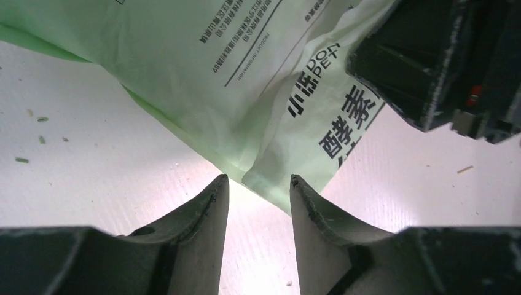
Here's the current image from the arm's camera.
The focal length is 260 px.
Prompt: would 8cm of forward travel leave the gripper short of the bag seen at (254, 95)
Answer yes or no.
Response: no

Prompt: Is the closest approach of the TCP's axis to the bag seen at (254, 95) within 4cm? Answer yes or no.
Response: yes

